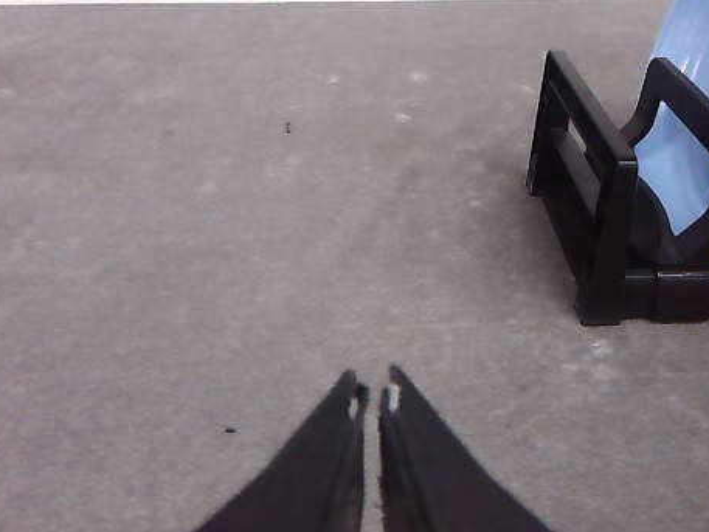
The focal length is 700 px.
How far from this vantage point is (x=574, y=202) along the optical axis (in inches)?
12.72

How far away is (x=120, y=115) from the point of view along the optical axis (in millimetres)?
474

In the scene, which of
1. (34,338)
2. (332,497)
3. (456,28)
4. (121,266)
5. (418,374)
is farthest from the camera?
(456,28)

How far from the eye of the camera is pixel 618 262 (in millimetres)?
285

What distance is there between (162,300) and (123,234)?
0.060m

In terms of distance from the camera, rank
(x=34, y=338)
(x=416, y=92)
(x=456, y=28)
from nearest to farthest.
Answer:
(x=34, y=338) < (x=416, y=92) < (x=456, y=28)

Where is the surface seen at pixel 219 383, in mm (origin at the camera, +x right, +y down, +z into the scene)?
(-52, 46, 278)

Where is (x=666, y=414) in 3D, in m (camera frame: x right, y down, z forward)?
(0.115, 0.055, 0.263)

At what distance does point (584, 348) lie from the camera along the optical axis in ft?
0.955

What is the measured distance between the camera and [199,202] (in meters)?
0.385

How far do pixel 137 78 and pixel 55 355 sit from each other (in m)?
0.298

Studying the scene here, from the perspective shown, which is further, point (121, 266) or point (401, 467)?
point (121, 266)

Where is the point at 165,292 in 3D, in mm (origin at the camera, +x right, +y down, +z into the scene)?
(-86, 12, 324)

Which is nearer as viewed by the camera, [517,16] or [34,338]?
[34,338]

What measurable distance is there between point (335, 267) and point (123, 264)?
102mm

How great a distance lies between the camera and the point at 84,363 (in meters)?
0.288

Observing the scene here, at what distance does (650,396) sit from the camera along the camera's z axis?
0.885 feet

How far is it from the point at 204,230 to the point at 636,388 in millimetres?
217

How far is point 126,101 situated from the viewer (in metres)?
0.493

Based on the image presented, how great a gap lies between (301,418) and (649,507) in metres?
0.121

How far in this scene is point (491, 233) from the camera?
14.09 inches

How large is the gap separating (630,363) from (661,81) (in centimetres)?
14.5
